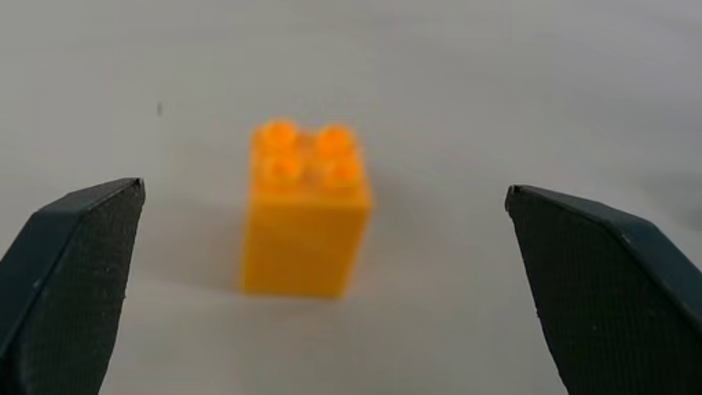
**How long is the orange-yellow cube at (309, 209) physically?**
4.7 cm

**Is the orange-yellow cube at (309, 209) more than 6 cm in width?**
No

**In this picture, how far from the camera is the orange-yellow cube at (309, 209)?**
13.8 cm

